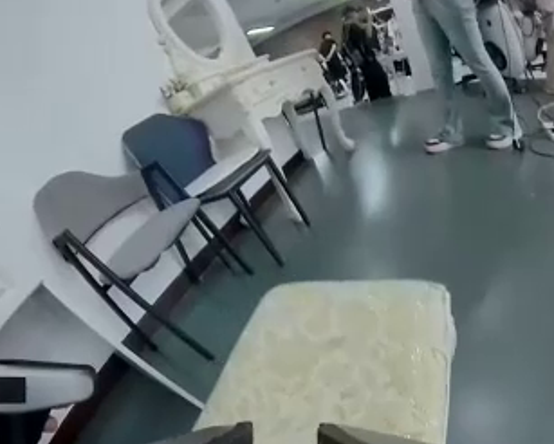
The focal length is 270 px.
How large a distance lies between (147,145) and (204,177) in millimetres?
306

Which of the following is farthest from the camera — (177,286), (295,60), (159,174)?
(295,60)

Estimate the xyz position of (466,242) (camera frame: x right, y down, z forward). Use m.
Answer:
(0.664, 0.043, 0.847)

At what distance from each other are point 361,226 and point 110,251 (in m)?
1.097

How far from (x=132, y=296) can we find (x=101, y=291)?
0.661ft

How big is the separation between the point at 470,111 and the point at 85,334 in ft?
9.733

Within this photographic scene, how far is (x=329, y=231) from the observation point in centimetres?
127.4

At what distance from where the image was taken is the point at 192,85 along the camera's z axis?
4.646 ft

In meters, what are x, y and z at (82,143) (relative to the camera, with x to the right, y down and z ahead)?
(-0.827, -0.376, 1.065)

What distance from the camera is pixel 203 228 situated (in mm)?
1313

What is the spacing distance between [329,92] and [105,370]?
2150 millimetres

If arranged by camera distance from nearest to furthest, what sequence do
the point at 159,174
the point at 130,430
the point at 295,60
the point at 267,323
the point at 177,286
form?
the point at 267,323 → the point at 130,430 → the point at 159,174 → the point at 177,286 → the point at 295,60

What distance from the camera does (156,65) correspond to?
1.396 metres

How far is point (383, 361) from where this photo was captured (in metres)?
0.222

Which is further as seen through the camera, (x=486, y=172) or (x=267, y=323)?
(x=486, y=172)

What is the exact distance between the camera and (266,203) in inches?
76.38

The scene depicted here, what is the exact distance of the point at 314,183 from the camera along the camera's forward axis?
1869 mm

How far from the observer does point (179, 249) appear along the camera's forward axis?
1.291m

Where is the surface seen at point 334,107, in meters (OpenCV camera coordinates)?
(0.408, -0.844, 1.979)

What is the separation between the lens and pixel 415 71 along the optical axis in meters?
3.041

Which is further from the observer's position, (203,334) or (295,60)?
(295,60)

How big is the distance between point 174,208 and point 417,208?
40.14 inches
